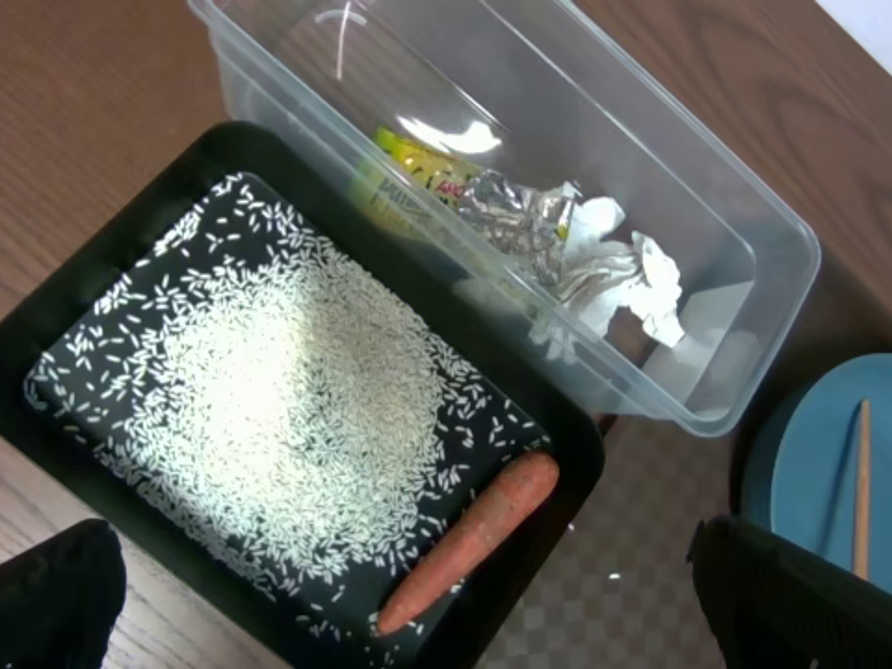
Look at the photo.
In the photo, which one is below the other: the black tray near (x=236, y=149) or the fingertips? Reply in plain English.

In the photo, the fingertips are below the black tray near (x=236, y=149).

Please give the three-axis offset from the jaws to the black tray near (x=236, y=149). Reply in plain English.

The TCP reaches the black tray after a tool-frame translation of 89 millimeters to the left, 20 millimeters up and 262 millimeters forward.

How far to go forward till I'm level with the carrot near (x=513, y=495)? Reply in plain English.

Along the tool axis, the carrot sits beyond the tool tip by 180 millimeters.

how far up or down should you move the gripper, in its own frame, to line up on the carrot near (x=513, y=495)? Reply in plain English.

The up/down move of the end effector in its own frame that lines it up with the carrot near (x=513, y=495) is 145 millimeters down.

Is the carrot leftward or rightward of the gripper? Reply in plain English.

The lateral correction needed for the carrot is to the right.

